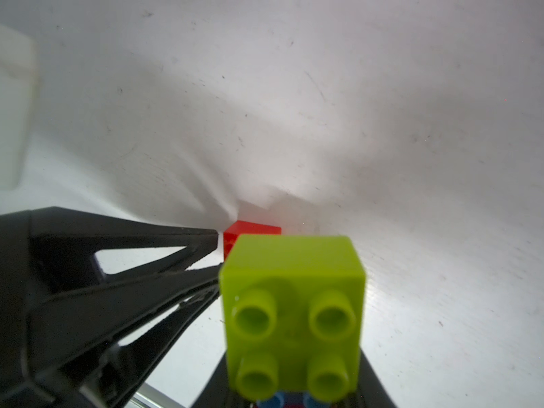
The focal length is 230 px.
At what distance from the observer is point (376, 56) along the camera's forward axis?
4.15 inches

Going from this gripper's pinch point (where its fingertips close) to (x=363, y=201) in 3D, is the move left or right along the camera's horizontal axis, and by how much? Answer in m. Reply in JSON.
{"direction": "right", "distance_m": 0.044}

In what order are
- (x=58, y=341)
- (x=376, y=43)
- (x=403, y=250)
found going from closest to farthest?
1. (x=58, y=341)
2. (x=376, y=43)
3. (x=403, y=250)

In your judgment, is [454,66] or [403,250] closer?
[454,66]

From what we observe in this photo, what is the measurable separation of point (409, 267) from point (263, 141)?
110 millimetres

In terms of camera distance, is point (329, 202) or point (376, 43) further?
point (329, 202)

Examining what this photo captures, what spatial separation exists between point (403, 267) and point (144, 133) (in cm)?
17.8

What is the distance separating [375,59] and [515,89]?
0.206 feet

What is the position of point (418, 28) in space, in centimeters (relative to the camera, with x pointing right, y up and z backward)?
(6.6, 7.4, -9.8)

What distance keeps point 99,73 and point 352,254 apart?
0.585 feet

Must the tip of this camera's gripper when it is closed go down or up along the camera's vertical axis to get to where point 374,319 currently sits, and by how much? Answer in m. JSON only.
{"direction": "down", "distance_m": 0.021}

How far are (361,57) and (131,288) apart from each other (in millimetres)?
141

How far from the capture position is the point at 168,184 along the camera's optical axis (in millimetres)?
158

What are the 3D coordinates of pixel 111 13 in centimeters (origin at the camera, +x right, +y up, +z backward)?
(-9.0, 10.1, -13.6)

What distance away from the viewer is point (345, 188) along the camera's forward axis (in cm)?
12.7

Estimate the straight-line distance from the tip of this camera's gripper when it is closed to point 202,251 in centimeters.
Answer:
6.9

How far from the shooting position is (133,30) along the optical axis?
0.444 ft

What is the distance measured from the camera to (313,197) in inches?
5.25

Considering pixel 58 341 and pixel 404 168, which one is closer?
pixel 58 341

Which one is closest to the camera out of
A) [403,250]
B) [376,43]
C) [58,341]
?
[58,341]

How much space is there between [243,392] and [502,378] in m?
0.177

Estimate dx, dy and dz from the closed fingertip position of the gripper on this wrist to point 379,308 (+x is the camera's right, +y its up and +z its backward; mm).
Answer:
(62, -12, -48)

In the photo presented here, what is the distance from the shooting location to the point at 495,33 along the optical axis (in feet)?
0.298

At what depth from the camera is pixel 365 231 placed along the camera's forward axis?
0.131 metres

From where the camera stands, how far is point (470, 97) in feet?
0.326

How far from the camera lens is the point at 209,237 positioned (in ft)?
0.457

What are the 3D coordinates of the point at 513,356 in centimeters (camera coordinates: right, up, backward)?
(14.5, -8.6, -12.6)
